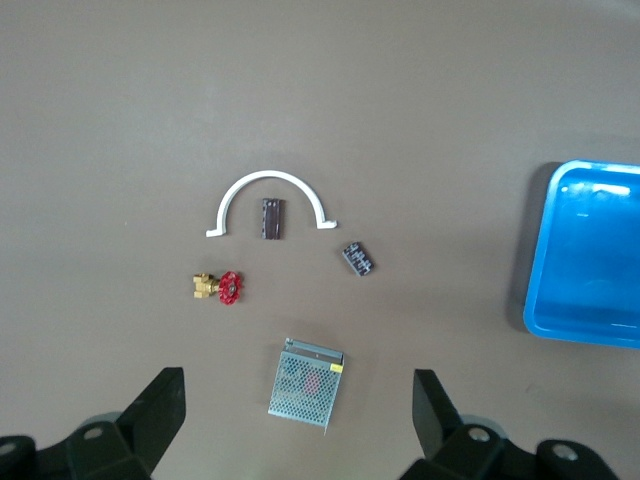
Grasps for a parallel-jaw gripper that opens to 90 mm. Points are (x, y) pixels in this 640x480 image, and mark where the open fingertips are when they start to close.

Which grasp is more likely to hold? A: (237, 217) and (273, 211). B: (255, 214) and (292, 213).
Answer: B

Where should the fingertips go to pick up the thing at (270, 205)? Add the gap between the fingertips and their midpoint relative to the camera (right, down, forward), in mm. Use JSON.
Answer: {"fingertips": [[259, 218], [287, 218]], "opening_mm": 45, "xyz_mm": [-77, -40, 602]}

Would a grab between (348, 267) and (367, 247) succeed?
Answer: Yes

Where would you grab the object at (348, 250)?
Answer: [[345, 266], [369, 248]]

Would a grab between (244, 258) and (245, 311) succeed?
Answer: No

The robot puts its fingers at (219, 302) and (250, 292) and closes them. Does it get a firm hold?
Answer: Yes

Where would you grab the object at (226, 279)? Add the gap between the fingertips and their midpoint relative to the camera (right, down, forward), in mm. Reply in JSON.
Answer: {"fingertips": [[232, 264], [234, 305]], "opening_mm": 68, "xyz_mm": [-143, 65, 615]}

